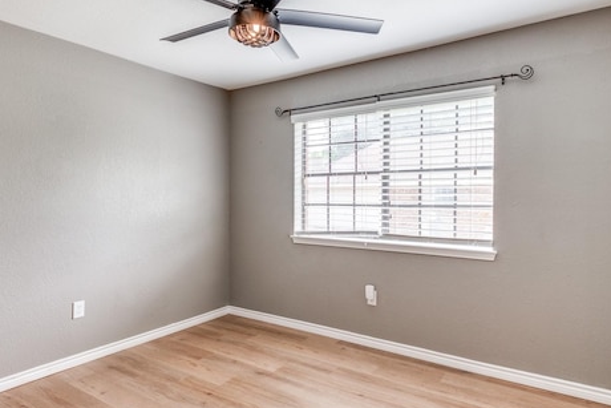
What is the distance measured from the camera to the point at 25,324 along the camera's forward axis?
2742 mm

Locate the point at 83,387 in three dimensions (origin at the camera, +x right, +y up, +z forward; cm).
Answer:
(-148, -122, 266)

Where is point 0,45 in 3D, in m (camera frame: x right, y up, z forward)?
(-2.00, 1.04, 2.58)

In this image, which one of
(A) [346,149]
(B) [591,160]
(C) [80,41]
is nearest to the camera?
(B) [591,160]

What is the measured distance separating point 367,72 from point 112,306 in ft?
9.46

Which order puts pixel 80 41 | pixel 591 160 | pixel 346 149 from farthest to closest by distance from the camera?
1. pixel 346 149
2. pixel 80 41
3. pixel 591 160

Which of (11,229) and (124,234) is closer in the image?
(11,229)

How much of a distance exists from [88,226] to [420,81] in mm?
2830

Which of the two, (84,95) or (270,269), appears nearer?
(84,95)

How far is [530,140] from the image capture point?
2.61 metres

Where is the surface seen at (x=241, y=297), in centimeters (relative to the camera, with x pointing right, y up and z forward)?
(-68, -99, 421)

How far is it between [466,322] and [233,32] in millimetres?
2474

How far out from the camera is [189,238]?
12.7ft

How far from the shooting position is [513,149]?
2.67 meters

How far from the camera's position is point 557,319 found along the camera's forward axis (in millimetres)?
2543

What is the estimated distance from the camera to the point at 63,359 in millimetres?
2934

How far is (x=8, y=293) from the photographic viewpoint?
104 inches

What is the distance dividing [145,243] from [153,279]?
0.34 m

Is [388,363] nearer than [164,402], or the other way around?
[164,402]

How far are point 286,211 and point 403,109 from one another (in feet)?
4.79

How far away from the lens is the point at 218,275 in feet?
13.7

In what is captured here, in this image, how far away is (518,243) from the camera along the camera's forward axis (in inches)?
105

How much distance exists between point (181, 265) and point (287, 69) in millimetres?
2097
